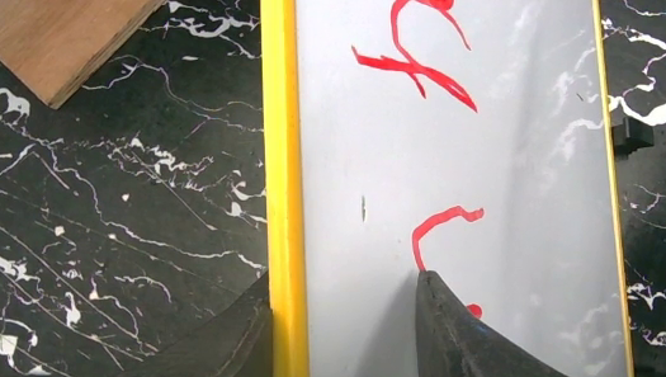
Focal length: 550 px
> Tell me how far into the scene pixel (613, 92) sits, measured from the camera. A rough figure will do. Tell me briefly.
About 35 cm.
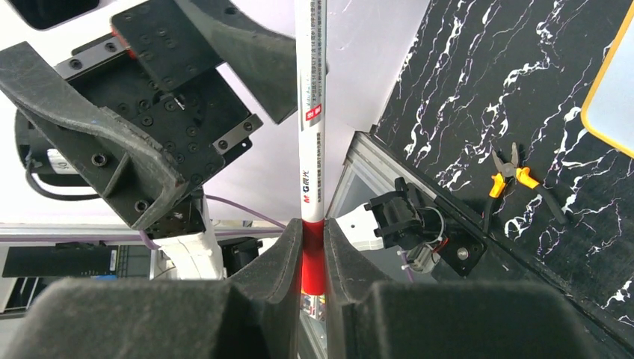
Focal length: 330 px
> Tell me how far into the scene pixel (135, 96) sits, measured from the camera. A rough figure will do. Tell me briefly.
About 18 cm.
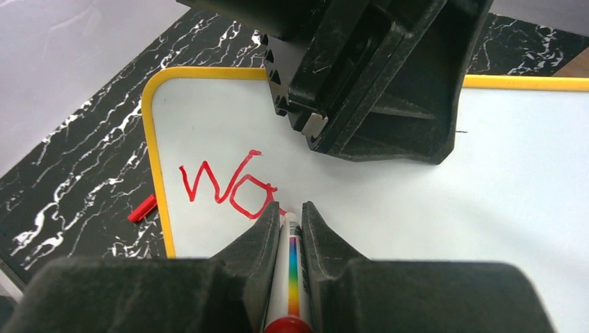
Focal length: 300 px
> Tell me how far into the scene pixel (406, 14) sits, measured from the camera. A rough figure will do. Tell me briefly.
About 9 cm.
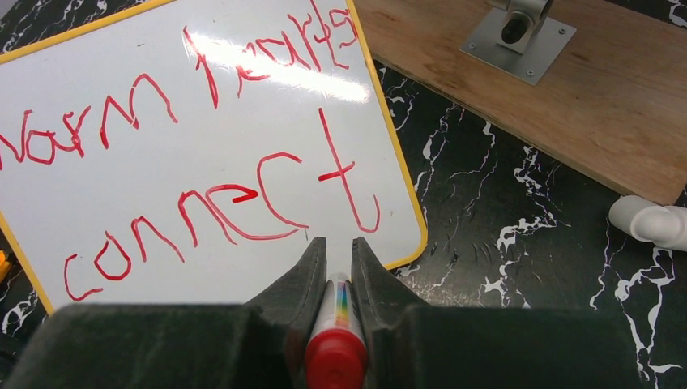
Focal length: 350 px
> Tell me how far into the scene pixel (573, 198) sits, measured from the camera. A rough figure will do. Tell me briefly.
About 35 cm.
